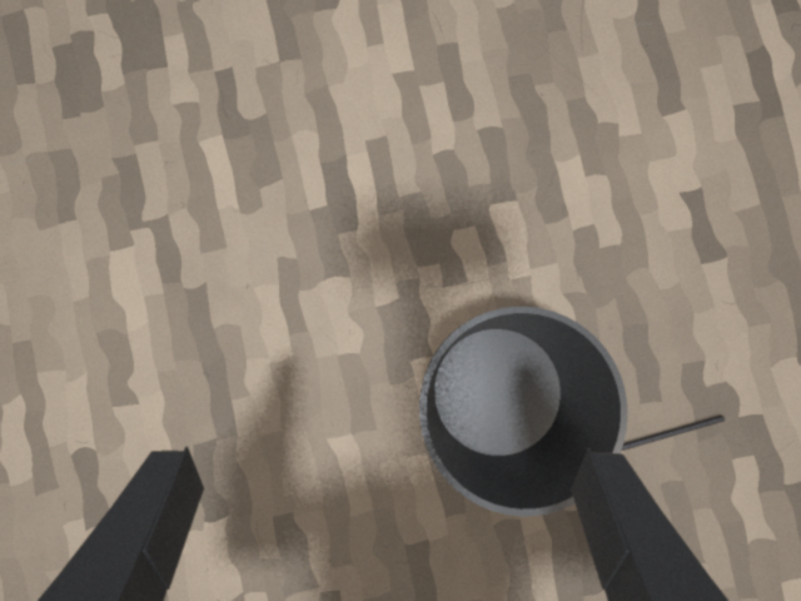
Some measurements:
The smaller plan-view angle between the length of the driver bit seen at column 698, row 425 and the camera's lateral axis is 16°.
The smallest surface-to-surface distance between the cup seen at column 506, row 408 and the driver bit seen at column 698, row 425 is 23 millimeters.
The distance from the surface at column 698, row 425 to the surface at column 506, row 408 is 83 millimeters.
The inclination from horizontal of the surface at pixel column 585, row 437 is 84°.
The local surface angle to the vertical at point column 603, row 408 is 4°.
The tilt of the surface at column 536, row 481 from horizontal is 84°.
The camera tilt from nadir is 4°.
